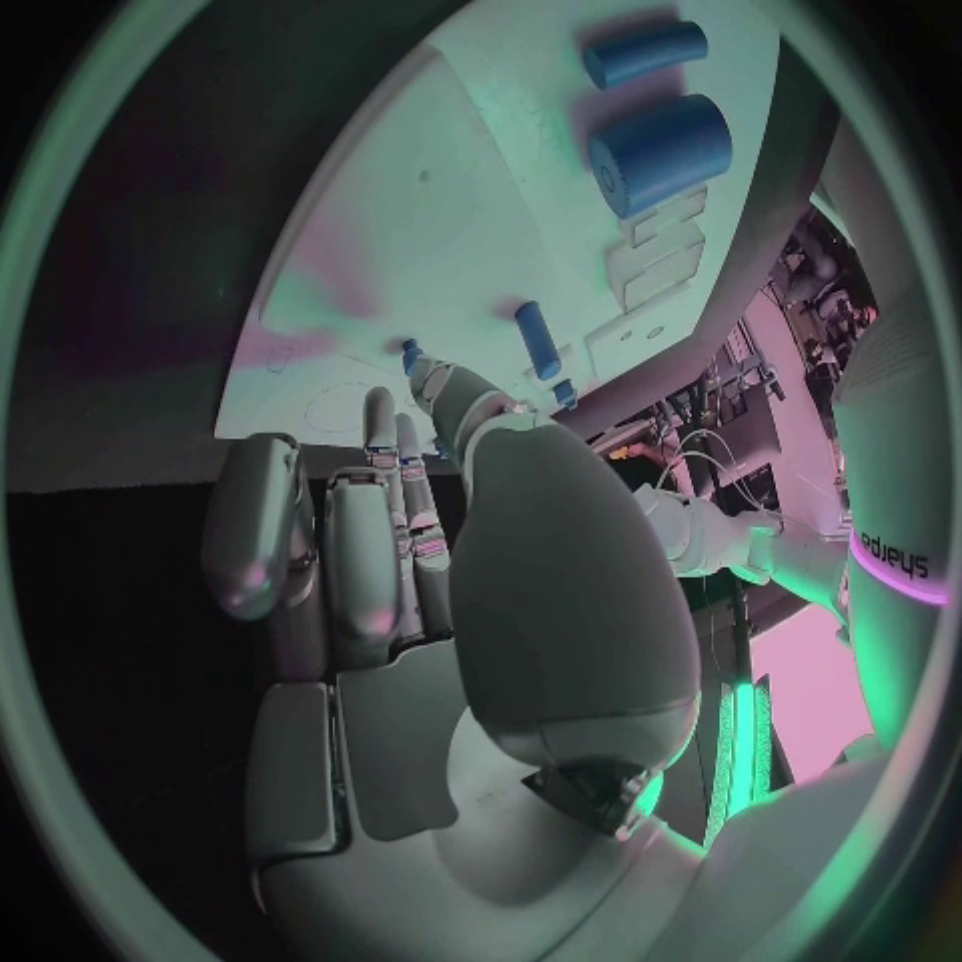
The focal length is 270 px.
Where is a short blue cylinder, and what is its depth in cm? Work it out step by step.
Location: (546, 361)
Endpoints: (525, 306), (551, 375)
Span in the image = sqrt((551 - 525)^2 + (375 - 306)^2) = 74 px
Actual span ≈ 4.1 cm
Distance = focal length * actual span / span in the image = 270 * 4.1 / 74 = 15.0 cm
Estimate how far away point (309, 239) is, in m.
0.08
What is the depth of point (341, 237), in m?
0.09
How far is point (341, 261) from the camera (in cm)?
9.6
